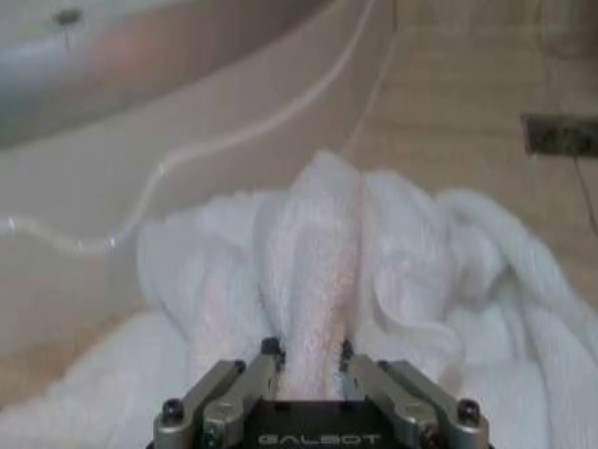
Depth to the spot at pixel <141, 87>, please. In mm, please. I'd estimate 410 millimeters.
Depth to the spot at pixel <495, 21>, please. In mm, please. I'd estimate 847 millimeters.
Depth to the spot at pixel <33, 117>, please. In mm, please. I'd estimate 380 millimeters.
Depth to the spot at pixel <35, 113>, please. In mm, please. I'd estimate 380 millimeters.
Depth to the spot at pixel <118, 181>, please. In mm, please. I'd estimate 414 millimeters.
Depth to the spot at pixel <40, 90>, please. In mm, please. I'd estimate 377 millimeters.
How far away does the spot at pixel <63, 422> sit from the point where this was shot in mm? The spot at pixel <63, 422> sits about 278 millimeters away.
Determine the distance from the spot at pixel <40, 90> to the spot at pixel <63, 422>. In mm, please. That's roughly 222 millimeters.
